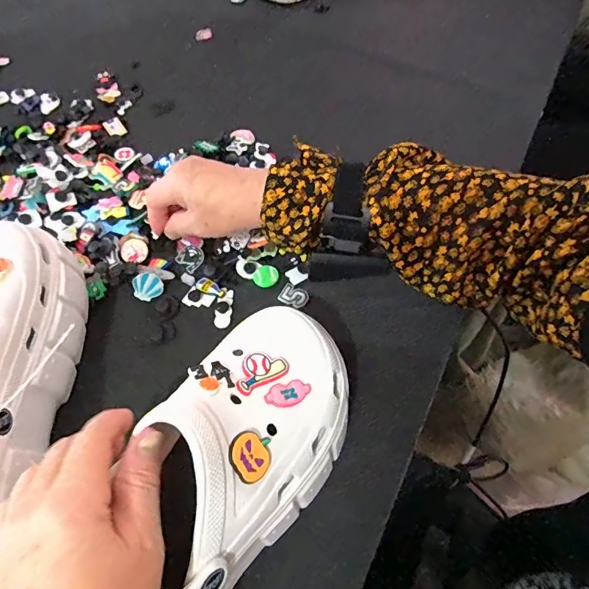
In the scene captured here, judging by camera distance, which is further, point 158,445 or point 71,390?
point 71,390

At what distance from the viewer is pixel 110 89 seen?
545 mm

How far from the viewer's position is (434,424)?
0.92m

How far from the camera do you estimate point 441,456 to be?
3.010ft

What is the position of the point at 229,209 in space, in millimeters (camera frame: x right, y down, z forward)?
(-51, -67, 332)

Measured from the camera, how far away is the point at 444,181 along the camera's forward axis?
29.1cm

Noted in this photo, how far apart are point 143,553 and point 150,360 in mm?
195

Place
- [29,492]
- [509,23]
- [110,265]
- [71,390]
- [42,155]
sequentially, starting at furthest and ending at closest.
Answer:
1. [509,23]
2. [42,155]
3. [110,265]
4. [71,390]
5. [29,492]

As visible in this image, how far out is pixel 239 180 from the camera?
13.11 inches

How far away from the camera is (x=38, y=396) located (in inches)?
11.53

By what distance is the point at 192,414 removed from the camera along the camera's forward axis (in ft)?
0.72

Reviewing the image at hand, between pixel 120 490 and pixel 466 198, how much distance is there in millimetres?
265

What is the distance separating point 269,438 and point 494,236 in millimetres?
197

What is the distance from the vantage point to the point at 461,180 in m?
0.29

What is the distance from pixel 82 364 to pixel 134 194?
188 millimetres

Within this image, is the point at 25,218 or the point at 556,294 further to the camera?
the point at 25,218

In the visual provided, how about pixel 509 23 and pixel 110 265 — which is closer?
pixel 110 265

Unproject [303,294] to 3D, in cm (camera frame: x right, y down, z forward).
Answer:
(0.8, 0.0, 39.2)

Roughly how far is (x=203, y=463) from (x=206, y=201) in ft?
0.65

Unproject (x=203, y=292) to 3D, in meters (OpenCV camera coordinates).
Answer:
(-0.083, -0.002, 0.387)

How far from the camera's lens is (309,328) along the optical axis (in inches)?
11.54

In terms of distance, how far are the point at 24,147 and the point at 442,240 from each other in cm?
47.3

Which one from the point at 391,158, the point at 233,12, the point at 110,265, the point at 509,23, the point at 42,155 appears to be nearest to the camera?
the point at 391,158
